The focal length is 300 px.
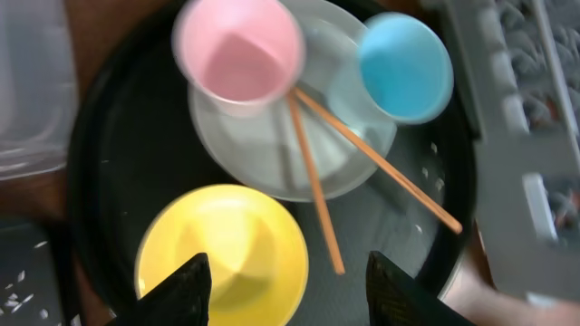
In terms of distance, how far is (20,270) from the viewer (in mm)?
225

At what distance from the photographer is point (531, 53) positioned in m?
0.24

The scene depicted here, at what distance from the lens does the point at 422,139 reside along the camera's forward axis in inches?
12.00

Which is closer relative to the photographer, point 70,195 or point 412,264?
point 70,195

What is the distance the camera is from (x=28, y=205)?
0.23m

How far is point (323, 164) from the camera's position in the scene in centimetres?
27.9

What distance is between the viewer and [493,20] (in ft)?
0.85

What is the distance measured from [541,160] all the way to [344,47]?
0.20 m

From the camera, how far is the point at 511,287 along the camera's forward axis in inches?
11.53

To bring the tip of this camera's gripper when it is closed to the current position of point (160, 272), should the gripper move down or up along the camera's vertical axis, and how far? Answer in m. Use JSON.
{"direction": "down", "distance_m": 0.048}

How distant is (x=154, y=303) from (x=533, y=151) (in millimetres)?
301

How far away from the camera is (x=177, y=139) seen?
0.26 metres

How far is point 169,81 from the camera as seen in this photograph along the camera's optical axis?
0.26m

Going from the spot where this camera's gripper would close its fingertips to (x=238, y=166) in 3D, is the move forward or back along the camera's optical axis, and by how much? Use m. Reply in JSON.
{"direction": "forward", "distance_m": 0.161}

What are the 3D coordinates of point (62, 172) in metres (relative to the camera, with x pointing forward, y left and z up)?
(0.237, 0.186, -0.007)

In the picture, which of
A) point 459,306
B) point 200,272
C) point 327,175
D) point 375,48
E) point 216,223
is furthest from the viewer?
point 459,306

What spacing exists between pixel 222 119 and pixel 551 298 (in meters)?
0.33

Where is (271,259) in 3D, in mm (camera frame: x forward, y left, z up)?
(257, 17, -84)

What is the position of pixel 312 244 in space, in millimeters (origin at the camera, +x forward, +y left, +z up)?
(274, -20, -75)

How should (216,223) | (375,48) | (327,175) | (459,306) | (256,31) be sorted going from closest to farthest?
(256,31) → (375,48) → (216,223) → (327,175) → (459,306)

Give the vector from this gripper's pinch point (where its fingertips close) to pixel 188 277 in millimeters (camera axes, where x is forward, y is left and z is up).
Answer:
(-20, 25, 4)

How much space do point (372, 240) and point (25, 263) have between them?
291 millimetres

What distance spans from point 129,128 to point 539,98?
1.127ft

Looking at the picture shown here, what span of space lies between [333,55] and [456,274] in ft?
0.79

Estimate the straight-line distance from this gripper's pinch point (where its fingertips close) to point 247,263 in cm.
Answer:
17.4

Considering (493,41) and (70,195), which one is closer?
(70,195)
